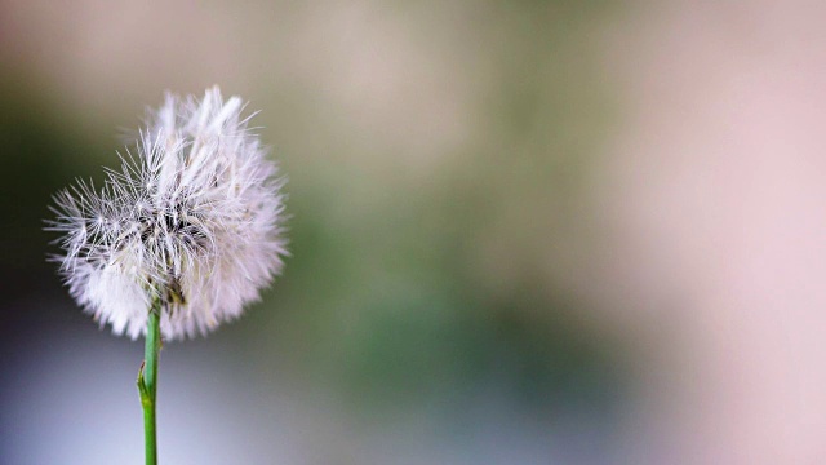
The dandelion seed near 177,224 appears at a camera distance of 125mm.
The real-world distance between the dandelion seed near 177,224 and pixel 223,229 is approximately 6mm.
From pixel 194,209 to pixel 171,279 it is 10mm.
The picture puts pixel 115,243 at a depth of 124mm.
